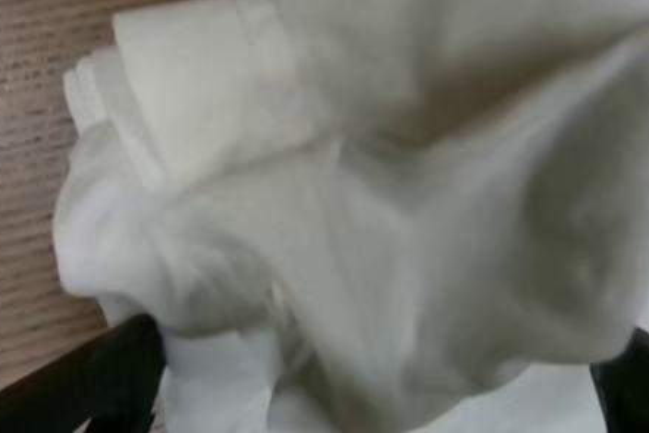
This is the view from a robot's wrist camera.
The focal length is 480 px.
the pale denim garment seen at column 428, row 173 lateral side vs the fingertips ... right
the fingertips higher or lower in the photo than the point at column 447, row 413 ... higher
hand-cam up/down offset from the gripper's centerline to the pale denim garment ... up: 1in
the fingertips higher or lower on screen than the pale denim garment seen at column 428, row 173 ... lower
